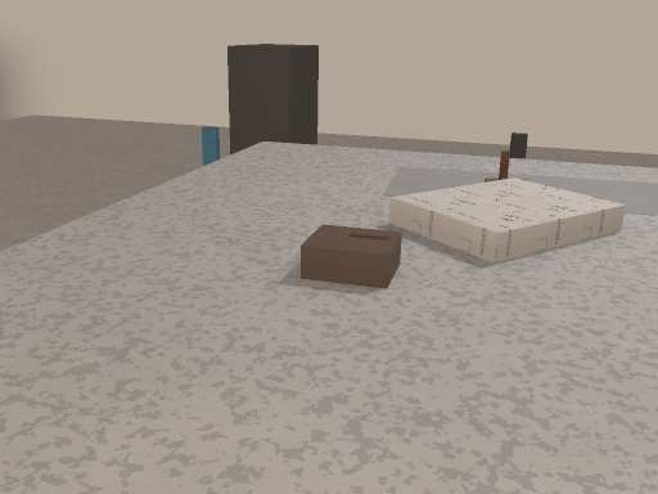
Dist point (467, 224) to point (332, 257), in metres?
0.165

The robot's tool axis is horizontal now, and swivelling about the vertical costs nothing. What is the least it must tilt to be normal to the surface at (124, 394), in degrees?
90

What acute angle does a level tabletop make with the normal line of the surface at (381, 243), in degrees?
88

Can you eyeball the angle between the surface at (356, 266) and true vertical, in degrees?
0

